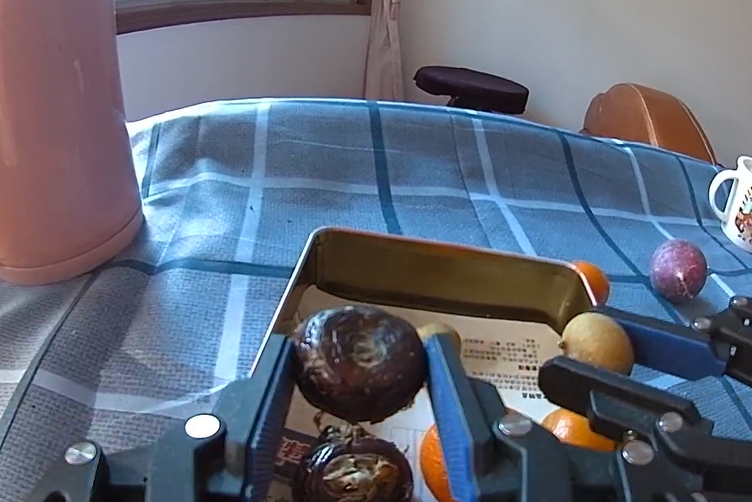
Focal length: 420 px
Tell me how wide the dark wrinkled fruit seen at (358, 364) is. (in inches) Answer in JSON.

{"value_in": 1.4}

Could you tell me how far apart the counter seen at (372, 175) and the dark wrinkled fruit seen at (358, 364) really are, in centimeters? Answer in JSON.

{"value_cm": 26.4}

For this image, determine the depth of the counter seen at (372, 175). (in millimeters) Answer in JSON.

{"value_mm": 358}

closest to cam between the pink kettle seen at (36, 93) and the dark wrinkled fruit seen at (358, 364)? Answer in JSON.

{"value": "dark wrinkled fruit"}

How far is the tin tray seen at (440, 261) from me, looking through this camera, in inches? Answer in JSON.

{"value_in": 8.9}

